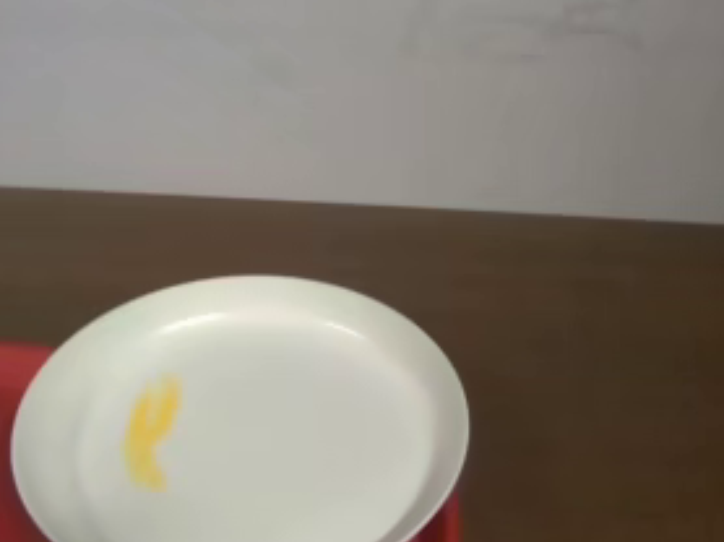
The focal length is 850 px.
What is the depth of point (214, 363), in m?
0.40
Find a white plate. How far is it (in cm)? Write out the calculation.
Location: (240, 504)
Endpoints: (14, 441), (464, 441)
Apparent span = 464 - 14 = 450 px
Actual span ≈ 18.3 cm
Depth = focal length · actual span / apparent span = 850 · 18.3 / 450 = 34.6 cm
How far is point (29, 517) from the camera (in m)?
0.34
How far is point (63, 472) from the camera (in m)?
0.34
